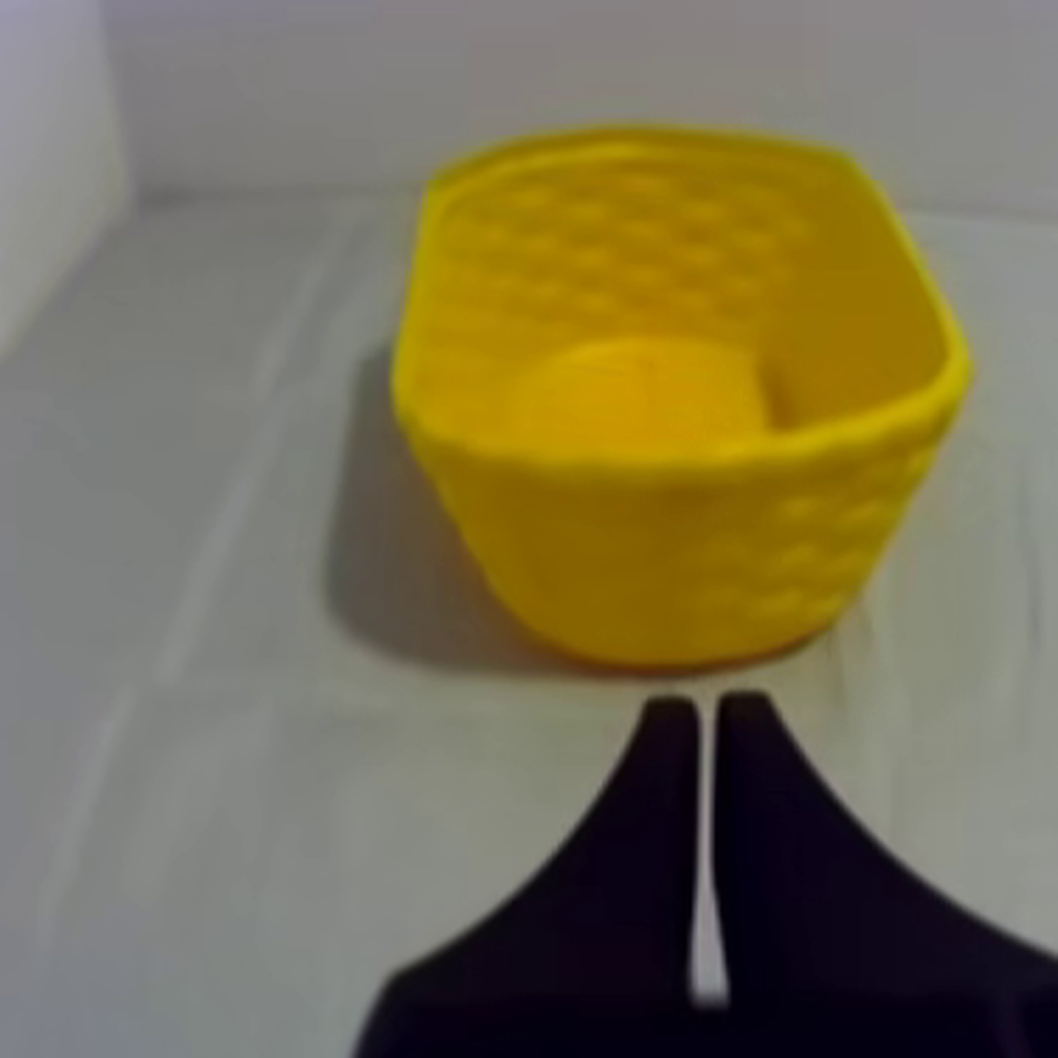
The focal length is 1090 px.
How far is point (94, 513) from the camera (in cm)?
46.2
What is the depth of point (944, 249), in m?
0.66
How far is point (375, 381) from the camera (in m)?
0.54
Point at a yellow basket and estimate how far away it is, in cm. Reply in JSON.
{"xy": [702, 240], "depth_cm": 50.3}
